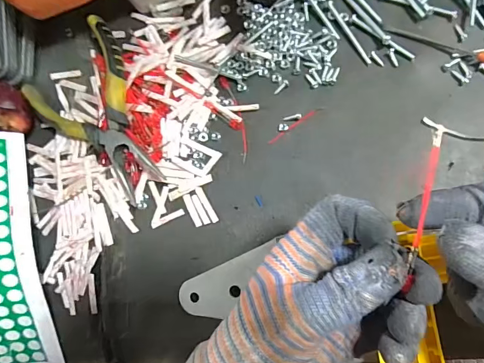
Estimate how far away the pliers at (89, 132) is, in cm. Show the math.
Edges: (20, 89), (137, 203)
Real size parallel to the image plane: about 13.5 cm
Size in the image = sqrt((137 - 20)^2 + (203 - 89)^2) = 163 px
Focal length: about 370 px
Distance = focal length * real size / size in the image = 370 * 13.5 / 163 = 30.6 cm
